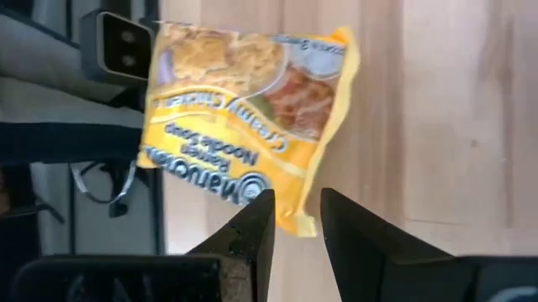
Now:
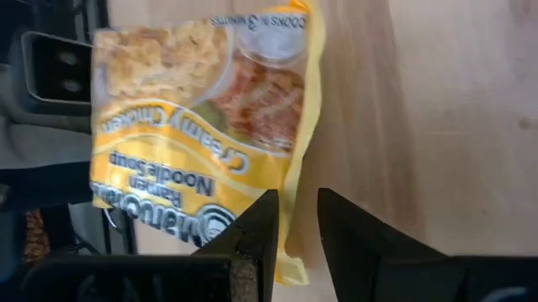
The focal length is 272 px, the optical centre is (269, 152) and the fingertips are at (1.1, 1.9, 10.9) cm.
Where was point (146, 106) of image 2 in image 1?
[208, 92]
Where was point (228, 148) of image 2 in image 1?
[273, 133]
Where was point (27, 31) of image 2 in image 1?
[102, 11]
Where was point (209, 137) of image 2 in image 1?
[259, 123]
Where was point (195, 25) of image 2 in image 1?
[259, 38]
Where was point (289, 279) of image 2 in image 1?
[302, 230]
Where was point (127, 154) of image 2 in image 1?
[183, 127]
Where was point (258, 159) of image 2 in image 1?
[294, 143]
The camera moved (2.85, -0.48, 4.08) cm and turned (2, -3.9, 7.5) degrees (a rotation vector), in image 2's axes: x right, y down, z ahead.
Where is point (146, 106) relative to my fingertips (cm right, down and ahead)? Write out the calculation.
Same point in image 1: (208, 92)
Lens distortion: small
Corrected for the turn = (208, 92) rotated by (-2, 3.9, -7.5) degrees = (221, 110)
Parallax in x = 221 - 146 = 75 px
Pixels from centre = 221 - 269 = -48 px
Depth = (focal length * move right - pixels from centre * move ahead) / parallax = (272 * 2.85 - (-48) * 4.08) / 75 = (775.2 - (-195.84)) / 75 = 971.04 / 75 = 12.9 cm
Right of the camera = (x - centre x) * depth / focal length = (146 - 269) * 12.9 / 272 = -5.8 cm
Down from the camera = (y - centre y) * depth / focal length = (106 - 152) * 12.9 / 272 = -2.2 cm
Offset = (right, down, depth) - fingertips = (-5.8, -2.2, 12.9) - (1.1, 1.9, 10.9) = (-6.9, -4.1, 2.0) cm
Is that point where the fingertips would close? no
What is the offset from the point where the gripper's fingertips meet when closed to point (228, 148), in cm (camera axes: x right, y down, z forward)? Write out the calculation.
Same point in image 1: (273, 133)
Lens distortion: small
Corrected for the turn = (273, 133) rotated by (-2, 3.9, -7.5) degrees = (290, 141)
Parallax in x = 290 - 228 = 62 px
Pixels from centre = 290 - 269 = 21 px
Depth = (focal length * move right - pixels from centre * move ahead) / parallax = (272 * 2.85 - 21 * 4.08) / 62 = (775.2 - 85.68) / 62 = 689.52 / 62 = 11.1 cm
Right of the camera = (x - centre x) * depth / focal length = (228 - 269) * 11.1 / 272 = -1.7 cm
Down from the camera = (y - centre y) * depth / focal length = (148 - 152) * 11.1 / 272 = -0.2 cm
Offset = (right, down, depth) - fingertips = (-1.7, -0.2, 11.1) - (1.1, 1.9, 10.9) = (-2.8, -2.1, 0.2) cm
Is that point where the fingertips would close? no
